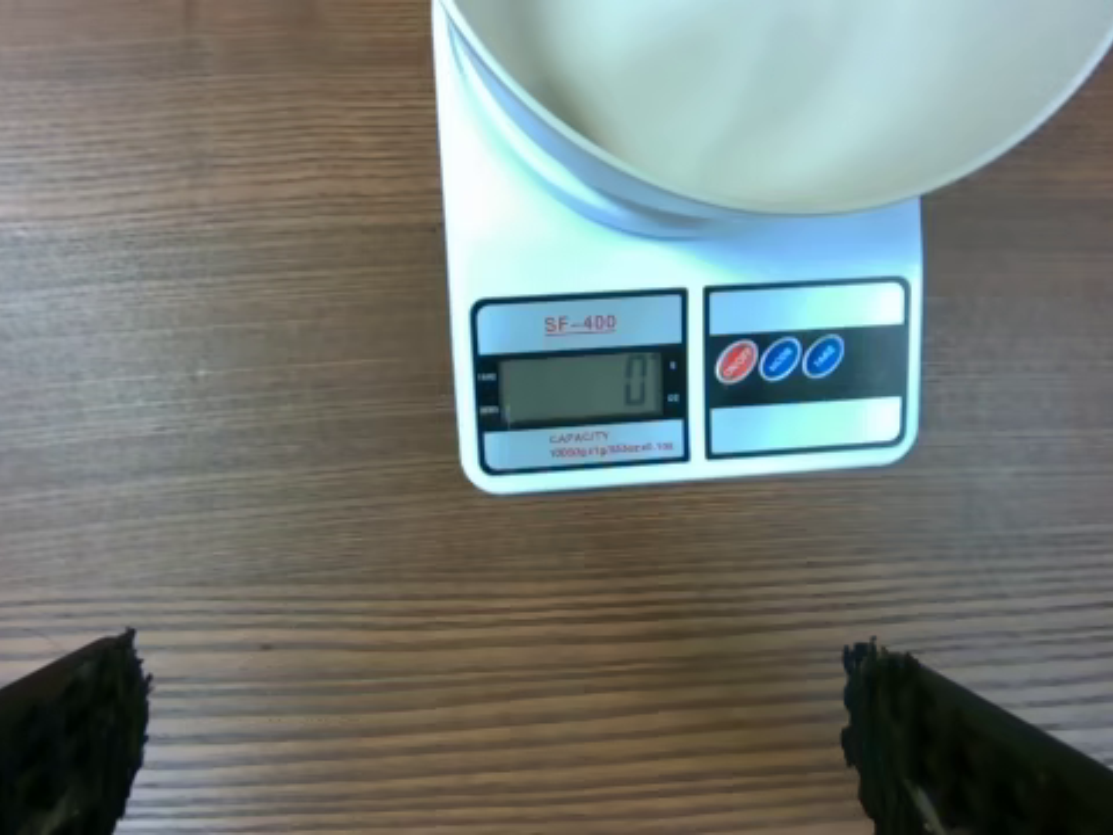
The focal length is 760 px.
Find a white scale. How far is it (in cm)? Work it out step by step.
Position in the image: (692, 358)
Opposite edges: (448, 250), (918, 222)
Apparent size = sqrt((918 - 448)^2 + (250 - 222)^2) = 471 px
Actual size: about 15.0 cm
Distance from the camera = focal length * actual size / apparent size = 760 * 15.0 / 471 = 24.2 cm
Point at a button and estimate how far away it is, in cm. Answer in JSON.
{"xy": [826, 351], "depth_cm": 24.1}
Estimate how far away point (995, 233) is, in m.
0.264
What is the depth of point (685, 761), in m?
0.265
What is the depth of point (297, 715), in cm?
25.6
